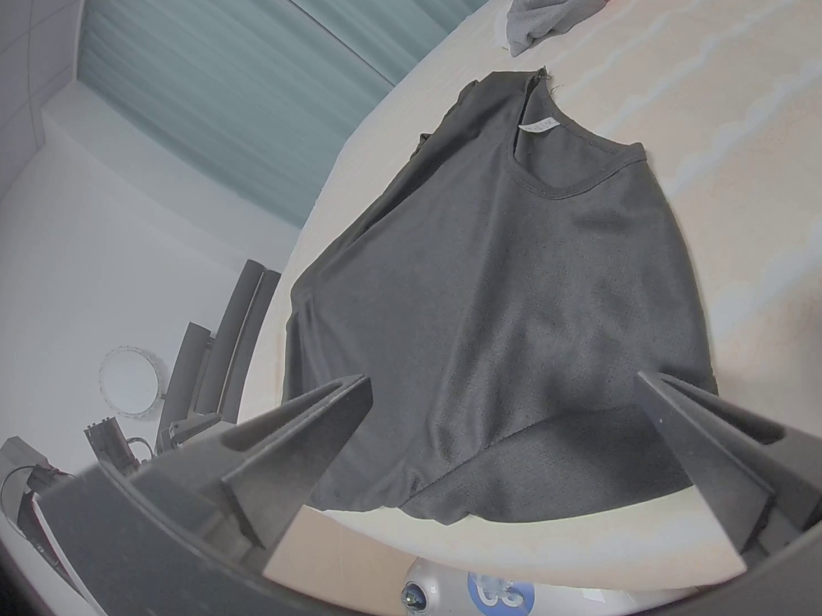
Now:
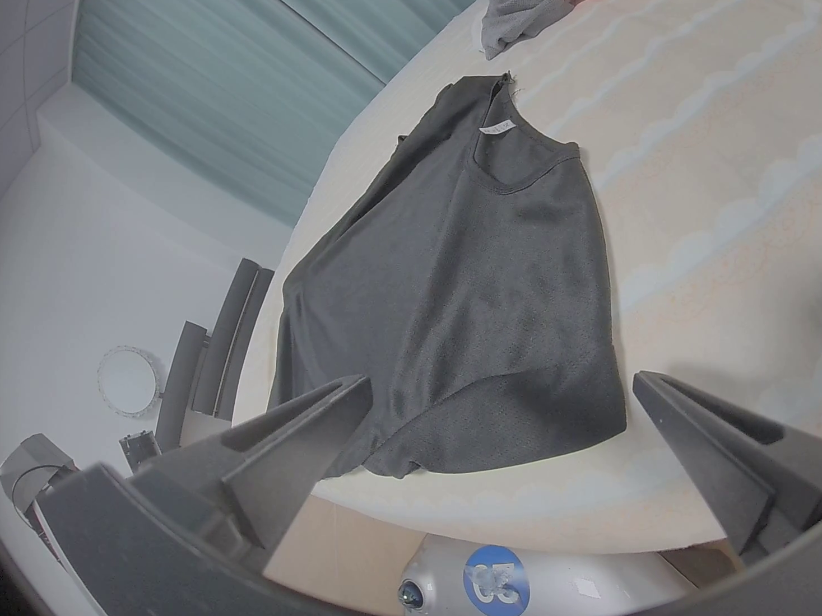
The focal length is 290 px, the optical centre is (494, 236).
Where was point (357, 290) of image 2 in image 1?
[377, 302]
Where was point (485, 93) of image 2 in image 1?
[518, 89]
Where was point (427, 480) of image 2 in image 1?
[481, 527]
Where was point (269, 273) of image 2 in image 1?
[275, 276]
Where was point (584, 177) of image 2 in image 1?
[654, 182]
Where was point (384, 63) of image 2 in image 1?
[394, 64]
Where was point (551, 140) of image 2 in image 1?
[606, 141]
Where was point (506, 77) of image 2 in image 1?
[543, 72]
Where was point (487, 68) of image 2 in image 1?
[515, 64]
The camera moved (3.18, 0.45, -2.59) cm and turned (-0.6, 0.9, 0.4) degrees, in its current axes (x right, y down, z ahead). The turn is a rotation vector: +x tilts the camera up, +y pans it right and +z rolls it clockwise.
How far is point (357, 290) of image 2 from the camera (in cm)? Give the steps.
Match in image 1: (377, 302)
Lens distortion: too large to triangulate
Depth by eye ≈ 32.0 cm
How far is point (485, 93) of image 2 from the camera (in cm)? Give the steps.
Match in image 1: (518, 89)
Lens distortion: too large to triangulate
Depth by eye ≈ 32.6 cm
